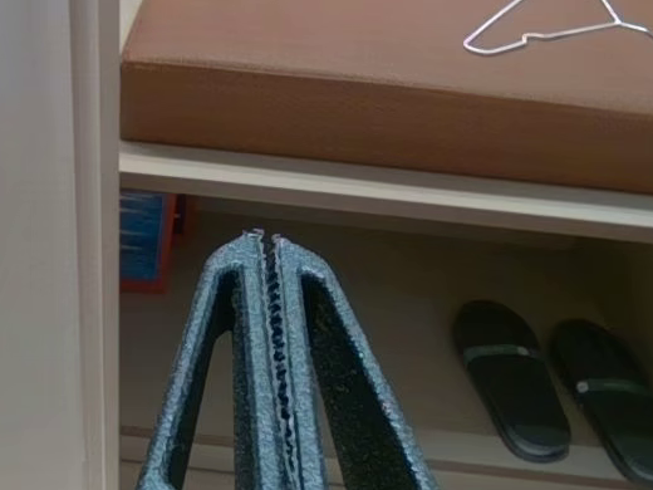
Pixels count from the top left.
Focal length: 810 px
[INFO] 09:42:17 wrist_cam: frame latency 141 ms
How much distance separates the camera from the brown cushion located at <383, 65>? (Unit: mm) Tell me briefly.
The brown cushion located at <383, 65> sits about 801 millimetres away.
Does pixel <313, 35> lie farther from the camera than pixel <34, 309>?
yes
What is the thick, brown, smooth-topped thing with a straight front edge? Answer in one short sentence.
It is a padded cushion.
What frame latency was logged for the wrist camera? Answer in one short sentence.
The logged frame latency was 141 ms.
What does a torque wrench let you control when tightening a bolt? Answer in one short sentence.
It lets you control how much turning force is applied to the bolt.
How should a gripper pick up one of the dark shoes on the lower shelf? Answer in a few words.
Pinch it gently by its strap
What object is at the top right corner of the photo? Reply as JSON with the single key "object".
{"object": "clothes hanger"}
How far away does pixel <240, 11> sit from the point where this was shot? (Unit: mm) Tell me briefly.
Close to 858 millimetres.
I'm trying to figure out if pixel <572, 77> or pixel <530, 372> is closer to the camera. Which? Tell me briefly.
Pretty sure it's pixel <572, 77>.
